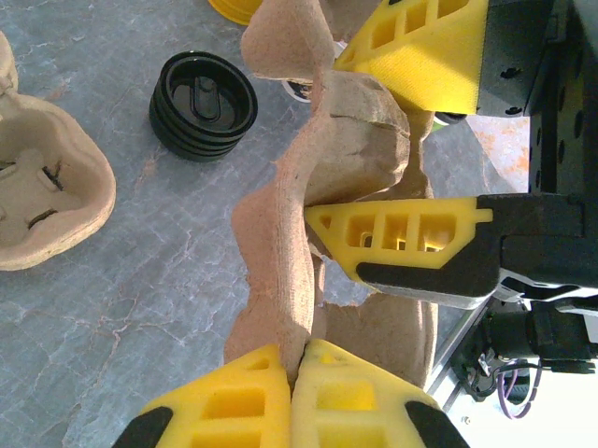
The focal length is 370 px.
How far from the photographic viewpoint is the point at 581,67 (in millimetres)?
90

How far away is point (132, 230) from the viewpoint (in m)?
0.326

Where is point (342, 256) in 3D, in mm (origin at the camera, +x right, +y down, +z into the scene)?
(15, 10, 116)

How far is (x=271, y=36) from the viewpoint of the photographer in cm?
11.3

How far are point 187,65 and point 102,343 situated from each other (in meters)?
0.247

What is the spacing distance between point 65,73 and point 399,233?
1.177 feet

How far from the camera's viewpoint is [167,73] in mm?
313

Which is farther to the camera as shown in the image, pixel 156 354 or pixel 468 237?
pixel 156 354

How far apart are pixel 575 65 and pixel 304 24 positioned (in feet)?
0.237

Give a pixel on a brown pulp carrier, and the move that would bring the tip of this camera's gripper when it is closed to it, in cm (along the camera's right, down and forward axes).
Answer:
[280,233], offset (-0.4, -3.3, -1.5)

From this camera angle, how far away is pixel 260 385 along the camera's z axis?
0.070m

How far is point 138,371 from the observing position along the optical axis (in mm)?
297

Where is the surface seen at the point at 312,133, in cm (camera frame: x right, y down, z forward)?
(0.5, -2.3, 9.2)

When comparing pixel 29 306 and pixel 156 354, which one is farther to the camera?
pixel 156 354

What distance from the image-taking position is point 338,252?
11.7cm

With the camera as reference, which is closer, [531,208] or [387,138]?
[531,208]

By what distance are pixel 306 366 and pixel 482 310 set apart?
21.15 inches

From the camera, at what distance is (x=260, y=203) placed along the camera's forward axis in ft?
0.345
